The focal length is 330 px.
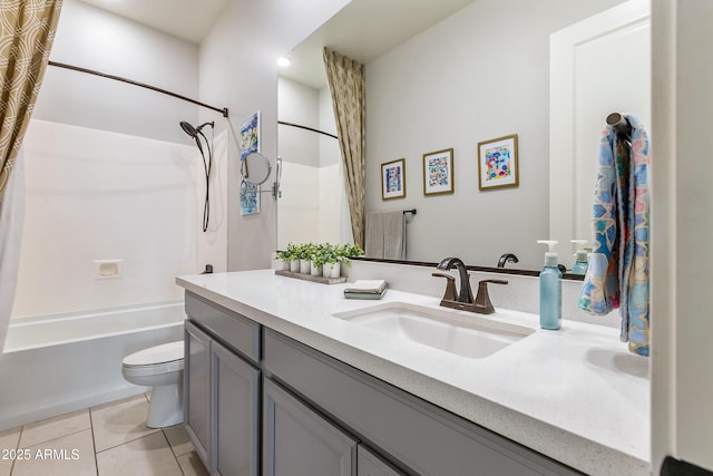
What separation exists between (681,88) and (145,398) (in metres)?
2.91

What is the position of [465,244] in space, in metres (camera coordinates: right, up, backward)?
(0.37, -0.02, -1.13)

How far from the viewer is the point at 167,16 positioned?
275cm

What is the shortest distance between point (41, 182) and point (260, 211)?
1.71 meters

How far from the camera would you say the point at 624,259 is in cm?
60

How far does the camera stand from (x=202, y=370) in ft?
4.82

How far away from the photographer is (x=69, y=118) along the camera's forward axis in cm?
254

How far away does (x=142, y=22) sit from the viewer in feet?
9.33

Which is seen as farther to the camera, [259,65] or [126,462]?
[259,65]

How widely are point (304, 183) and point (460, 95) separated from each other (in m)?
1.02

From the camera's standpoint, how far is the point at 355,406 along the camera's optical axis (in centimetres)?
69

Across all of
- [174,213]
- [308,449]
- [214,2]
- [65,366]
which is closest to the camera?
[308,449]

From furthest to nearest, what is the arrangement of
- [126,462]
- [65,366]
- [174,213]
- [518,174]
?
[174,213] > [65,366] > [126,462] > [518,174]

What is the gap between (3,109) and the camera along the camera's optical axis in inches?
62.1

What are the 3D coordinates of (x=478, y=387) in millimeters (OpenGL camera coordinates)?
(187, -228, -507)

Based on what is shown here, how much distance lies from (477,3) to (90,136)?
2.94m

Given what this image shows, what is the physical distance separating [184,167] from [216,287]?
7.23 ft

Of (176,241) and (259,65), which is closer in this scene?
(259,65)

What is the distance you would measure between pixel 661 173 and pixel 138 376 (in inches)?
87.0

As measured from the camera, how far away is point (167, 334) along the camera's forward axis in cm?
248

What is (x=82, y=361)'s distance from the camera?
212cm

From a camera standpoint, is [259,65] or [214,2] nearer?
[259,65]

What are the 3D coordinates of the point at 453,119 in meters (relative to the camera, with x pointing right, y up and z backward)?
(0.34, 0.42, -1.17)
